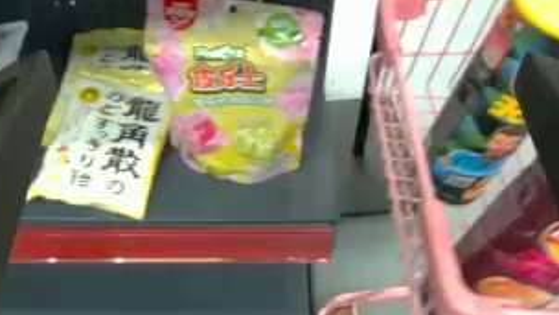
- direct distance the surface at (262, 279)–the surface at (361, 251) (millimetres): 253
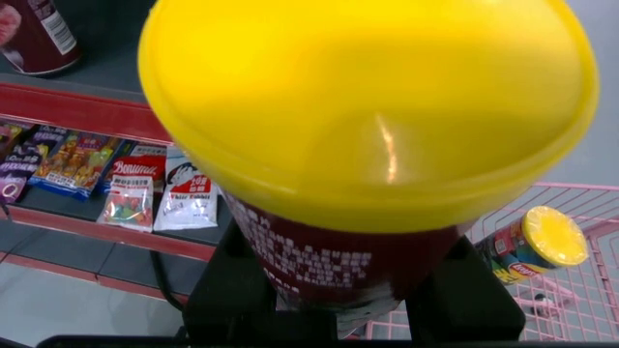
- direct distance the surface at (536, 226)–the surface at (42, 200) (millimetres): 945
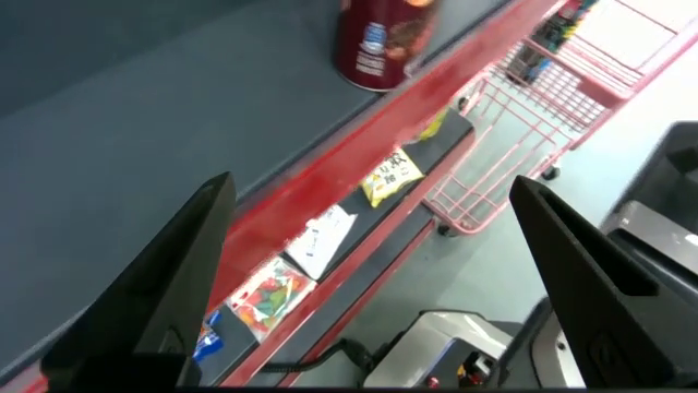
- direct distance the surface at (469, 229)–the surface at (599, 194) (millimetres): 676
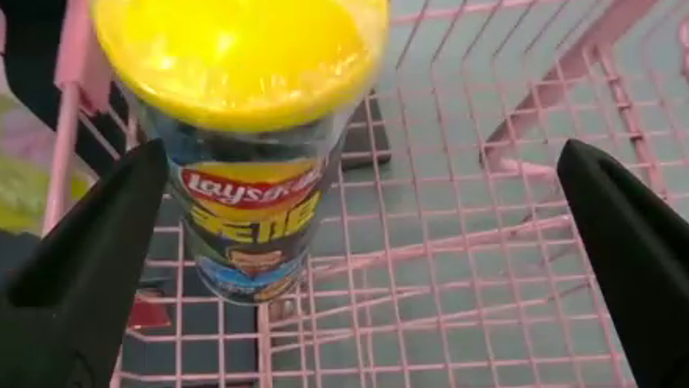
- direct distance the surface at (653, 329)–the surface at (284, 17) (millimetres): 96
